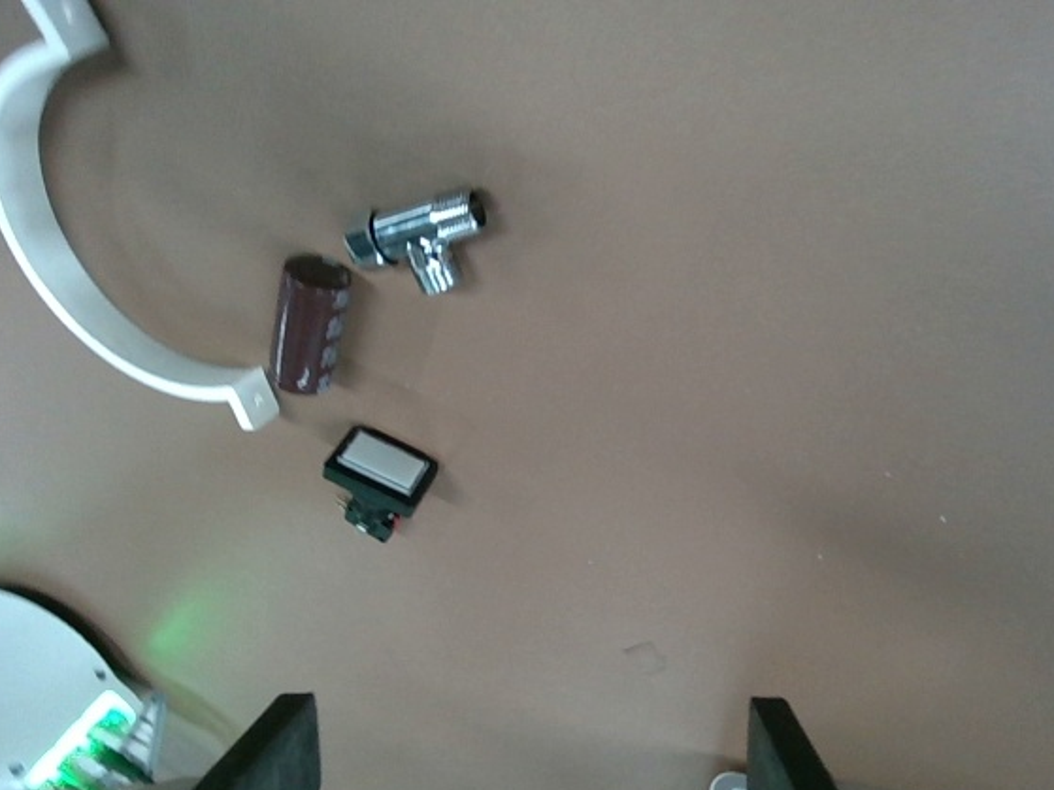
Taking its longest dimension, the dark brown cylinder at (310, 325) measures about 66 millimeters.
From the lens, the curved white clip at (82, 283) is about 369 millimeters away.
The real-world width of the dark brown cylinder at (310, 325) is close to 29 millimeters.
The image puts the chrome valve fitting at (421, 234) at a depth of 297 millimeters.
